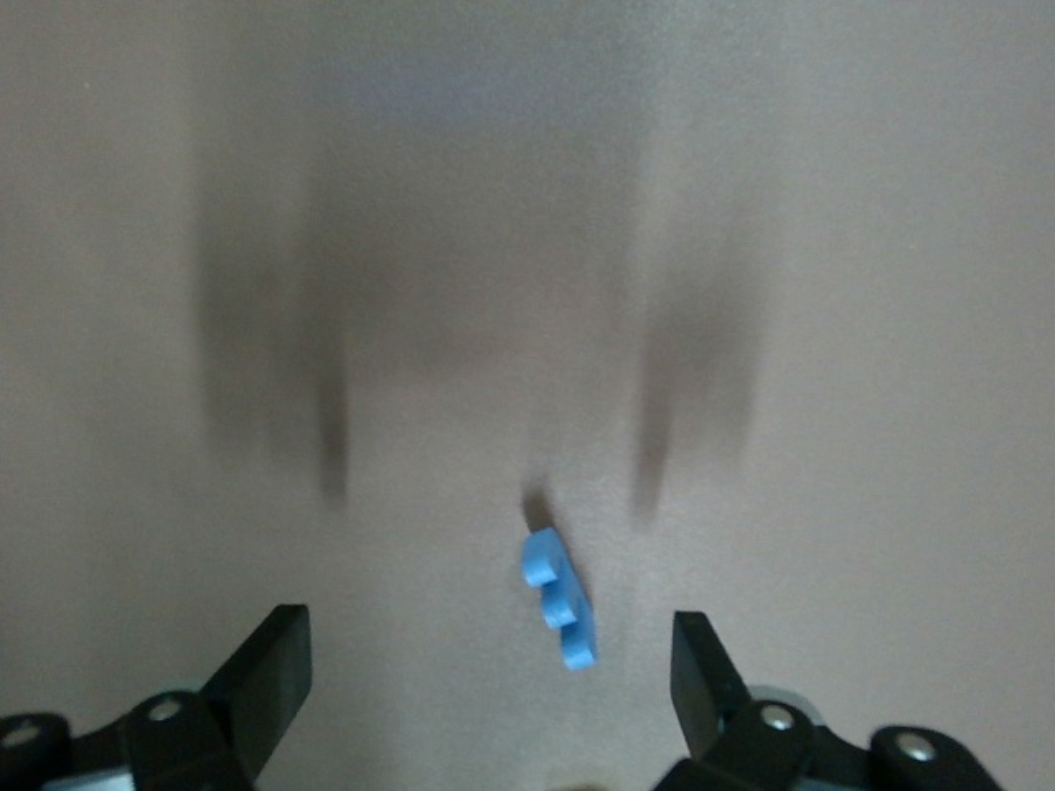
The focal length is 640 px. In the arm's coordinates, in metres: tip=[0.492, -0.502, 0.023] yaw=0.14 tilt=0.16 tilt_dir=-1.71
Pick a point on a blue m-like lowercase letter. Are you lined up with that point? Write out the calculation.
Blue m-like lowercase letter: pixel (556, 597)
Where the gripper would land: (503, 581)
Offset right in the image ≈ 0.017 m
Offset up in the image ≈ 0.006 m (as if seen from straight overhead; perspective puts the point's pixel below the landing spot)
Image right, in the arm's axes = (cos(yaw), sin(yaw)) = (cos(0.14), sin(0.14)) = (0.990, 0.140)
Image up, in the arm's axes = (-sin(yaw), cos(yaw)) = (-0.140, 0.990)
Move = offset right × image right + offset up × image up = 0.017 × (0.990, 0.140) + 0.006 × (-0.140, 0.990) = (0.016, 0.008) m
New position = tip + move = (0.492, -0.502) + (0.016, 0.008) = (0.508, -0.494) m
Distance to move = √(0.016² + 0.008²) = 0.018 m
Lined up (within 0.02 m)? 0.018 < 0.02, so yes
